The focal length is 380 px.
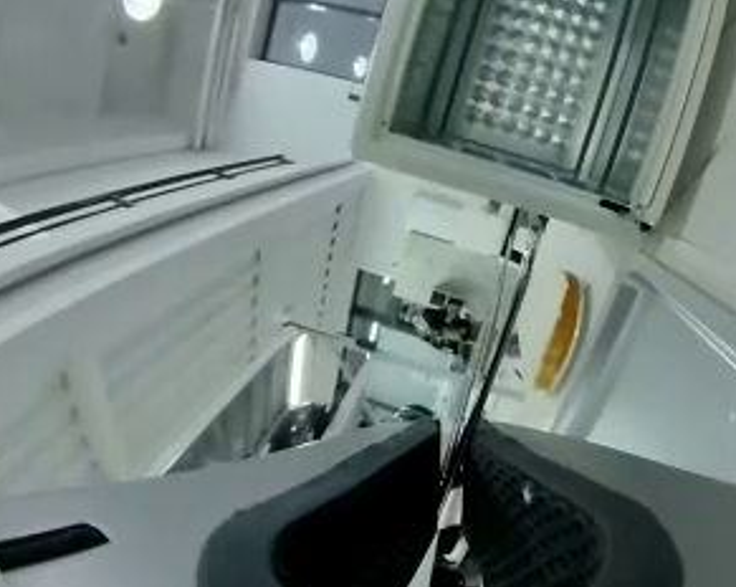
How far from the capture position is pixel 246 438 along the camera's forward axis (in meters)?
1.730

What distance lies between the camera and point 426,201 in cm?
425.3

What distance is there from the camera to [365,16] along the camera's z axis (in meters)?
3.892

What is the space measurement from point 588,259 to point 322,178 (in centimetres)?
366.7

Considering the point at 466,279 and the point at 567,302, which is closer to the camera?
the point at 567,302

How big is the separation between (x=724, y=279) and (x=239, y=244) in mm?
2706

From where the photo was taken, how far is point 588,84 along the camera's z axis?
0.396 meters

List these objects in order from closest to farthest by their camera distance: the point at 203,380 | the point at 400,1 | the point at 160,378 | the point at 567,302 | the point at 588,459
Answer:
the point at 588,459, the point at 400,1, the point at 567,302, the point at 160,378, the point at 203,380

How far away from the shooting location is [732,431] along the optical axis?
12.7cm

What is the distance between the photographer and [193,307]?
8.991ft

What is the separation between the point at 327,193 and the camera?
3713 millimetres

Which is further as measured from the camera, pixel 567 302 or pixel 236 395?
pixel 236 395

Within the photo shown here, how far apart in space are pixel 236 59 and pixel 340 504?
5.511 m

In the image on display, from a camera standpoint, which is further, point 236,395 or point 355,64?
point 355,64

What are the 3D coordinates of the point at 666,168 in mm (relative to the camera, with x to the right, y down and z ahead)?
(209, -86, 208)

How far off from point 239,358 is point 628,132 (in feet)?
12.217

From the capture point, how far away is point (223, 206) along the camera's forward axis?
2647 millimetres

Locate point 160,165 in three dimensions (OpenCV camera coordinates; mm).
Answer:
(-2304, -1314, 3929)

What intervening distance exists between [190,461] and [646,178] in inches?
58.44

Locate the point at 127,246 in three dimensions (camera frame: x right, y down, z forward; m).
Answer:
(-1.276, -0.215, 1.933)

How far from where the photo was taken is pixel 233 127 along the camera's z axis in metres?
4.782

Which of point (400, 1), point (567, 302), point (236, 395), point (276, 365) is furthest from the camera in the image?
point (276, 365)

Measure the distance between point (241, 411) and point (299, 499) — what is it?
65.13 inches
